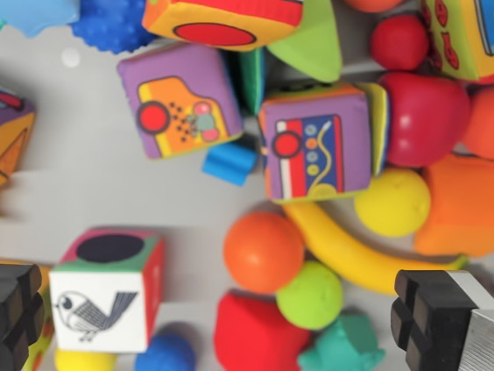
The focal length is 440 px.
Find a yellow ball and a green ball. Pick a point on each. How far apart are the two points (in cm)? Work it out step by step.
Yellow ball: pixel (392, 203), depth ≈ 37.1 cm
Green ball: pixel (310, 295), depth ≈ 39.7 cm
Offset across the image ≈ 10.6 cm
Depth offset = 39.7 - 37.1 = 2.6 cm
Straight-line distance = √(offset across the image² + depth offset²) = √(10.6² + 2.6²) = 10.9 cm
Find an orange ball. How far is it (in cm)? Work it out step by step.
Pixel: (263, 251)
Opposite edges: (222, 252), (304, 252)
Span in the image = 304 - 222 = 82 px
True span ≈ 7.2 cm
Depth = focal length · true span / span in the image = 440 · 7.2 / 82 = 38.6 cm
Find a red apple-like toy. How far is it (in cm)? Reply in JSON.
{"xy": [426, 118], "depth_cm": 33.5}
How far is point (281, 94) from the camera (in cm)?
35.2
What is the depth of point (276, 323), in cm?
42.5
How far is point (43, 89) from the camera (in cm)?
40.8
